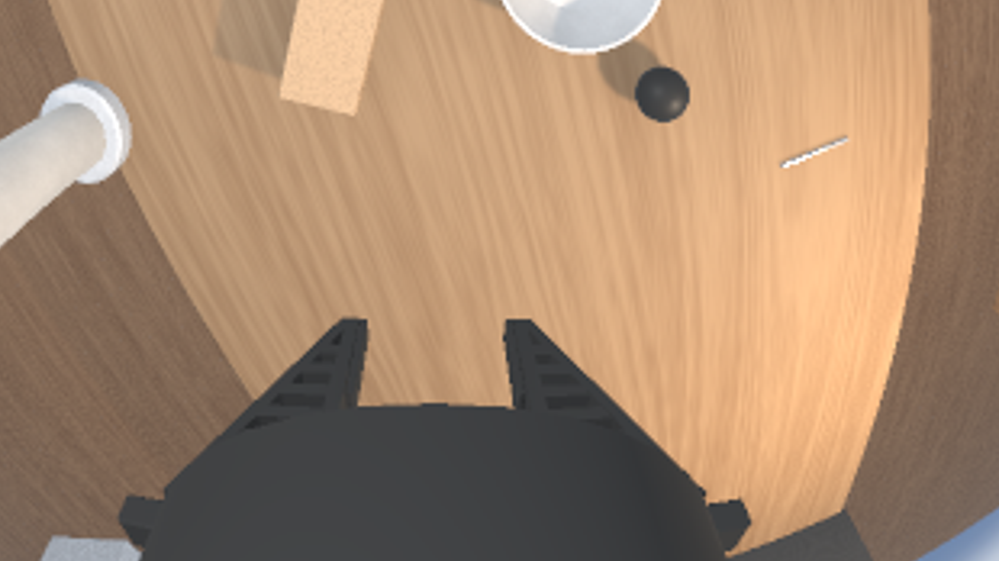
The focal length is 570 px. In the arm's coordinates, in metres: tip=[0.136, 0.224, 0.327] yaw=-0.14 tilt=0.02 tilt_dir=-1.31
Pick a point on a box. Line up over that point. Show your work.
Box: pixel (339, 17)
Where the gripper would land: (434, 60)
Offset right in the image ≈ -0.062 m
Offset up in the image ≈ 0.038 m
Image right, in the arm's axes = (cos(yaw), sin(yaw)) = (cos(-0.14), sin(-0.14)) = (0.990, -0.140)
Image up, in the arm's axes = (-sin(yaw), cos(yaw)) = (0.140, 0.990)
Move = offset right * image right + offset up * image up = -0.062 * (0.990, -0.140) + 0.038 * (0.140, 0.990) = (-0.056, 0.046) m
Target = tip + move = (0.136, 0.224) + (-0.056, 0.046) = (0.080, 0.270) m
Distance to move = sqrt((-0.056)^2 + 0.046^2) = 0.072 m
Lined up before the move (within 0.02 m)? 0.072 >= 0.02, so no
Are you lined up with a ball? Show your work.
Ball: pixel (662, 95)
Where the gripper would land: (434, 60)
Offset right in the image ≈ 0.163 m
Offset up in the image ≈ -0.012 m
Image right, in the arm's axes = (cos(yaw), sin(yaw)) = (cos(-0.14), sin(-0.14)) = (0.990, -0.140)
Image up, in the arm's axes = (-sin(yaw), cos(yaw)) = (0.140, 0.990)
Move = offset right * image right + offset up * image up = 0.163 * (0.990, -0.140) + (-0.012) * (0.140, 0.990) = (0.160, -0.035) m
Target = tip + move = (0.136, 0.224) + (0.160, -0.035) = (0.296, 0.189) m
Distance to move = sqrt(0.160^2 + (-0.035)^2) = 0.164 m
Lined up (within 0.02 m)? 0.164 >= 0.02, so no
